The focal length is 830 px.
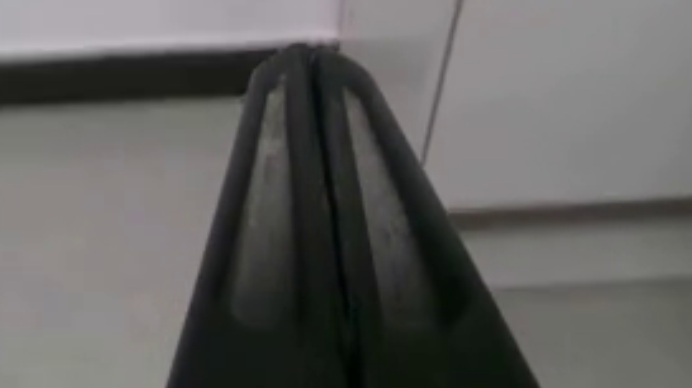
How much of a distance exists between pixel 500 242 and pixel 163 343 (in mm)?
338

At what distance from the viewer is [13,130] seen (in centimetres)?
86.2

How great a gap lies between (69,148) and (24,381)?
10.27 inches

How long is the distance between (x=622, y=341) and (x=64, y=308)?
52.9cm

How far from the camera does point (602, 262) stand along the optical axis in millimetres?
859

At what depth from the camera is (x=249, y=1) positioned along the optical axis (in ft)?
2.764

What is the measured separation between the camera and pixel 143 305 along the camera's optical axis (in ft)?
2.527

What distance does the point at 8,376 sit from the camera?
709mm

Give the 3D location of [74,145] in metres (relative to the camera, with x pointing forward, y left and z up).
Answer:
(0.862, 0.297, 0.051)

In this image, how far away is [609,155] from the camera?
0.694 m

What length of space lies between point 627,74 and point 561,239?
10.30 inches

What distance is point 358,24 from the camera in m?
0.790

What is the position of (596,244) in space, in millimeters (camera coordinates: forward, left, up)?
(861, -242, -48)

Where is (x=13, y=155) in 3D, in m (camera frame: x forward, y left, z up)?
(0.842, 0.357, 0.039)

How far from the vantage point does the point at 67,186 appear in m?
0.832

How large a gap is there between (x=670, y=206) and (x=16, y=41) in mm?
701

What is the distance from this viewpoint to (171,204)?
2.754 ft
